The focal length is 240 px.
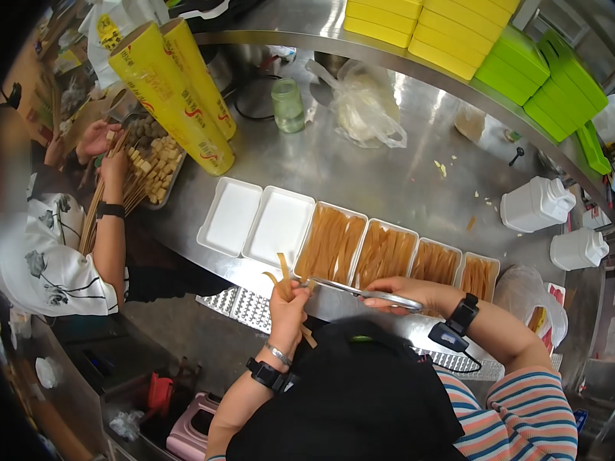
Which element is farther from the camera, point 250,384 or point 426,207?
point 426,207

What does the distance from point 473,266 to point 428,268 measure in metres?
0.130

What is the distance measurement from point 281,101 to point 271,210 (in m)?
0.248

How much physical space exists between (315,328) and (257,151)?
0.441 metres

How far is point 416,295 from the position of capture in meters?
0.343

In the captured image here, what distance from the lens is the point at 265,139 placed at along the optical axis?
578 millimetres

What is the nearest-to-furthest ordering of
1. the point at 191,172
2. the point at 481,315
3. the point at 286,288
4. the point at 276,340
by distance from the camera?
the point at 481,315
the point at 276,340
the point at 286,288
the point at 191,172

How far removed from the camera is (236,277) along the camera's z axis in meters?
0.515

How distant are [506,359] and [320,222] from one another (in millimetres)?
446

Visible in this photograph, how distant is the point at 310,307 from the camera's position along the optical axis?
48.9 cm

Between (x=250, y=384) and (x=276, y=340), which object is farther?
(x=276, y=340)

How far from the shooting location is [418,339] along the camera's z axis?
1.481 feet

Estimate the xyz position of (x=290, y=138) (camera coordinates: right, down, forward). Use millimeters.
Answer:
(-49, -238, 581)

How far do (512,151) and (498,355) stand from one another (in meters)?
0.671

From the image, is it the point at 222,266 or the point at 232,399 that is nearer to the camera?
the point at 232,399

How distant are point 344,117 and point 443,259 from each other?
395mm

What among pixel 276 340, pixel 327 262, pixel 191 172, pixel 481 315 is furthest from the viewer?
pixel 191 172

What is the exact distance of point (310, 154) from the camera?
1.843 ft

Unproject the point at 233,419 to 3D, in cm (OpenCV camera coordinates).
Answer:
(-12.3, 28.6, 26.1)

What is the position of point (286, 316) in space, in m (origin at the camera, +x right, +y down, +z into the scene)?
(-0.039, 0.151, 0.395)

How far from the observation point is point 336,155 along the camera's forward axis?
1.815ft

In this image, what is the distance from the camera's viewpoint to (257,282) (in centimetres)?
51.5

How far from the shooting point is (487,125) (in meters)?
0.555
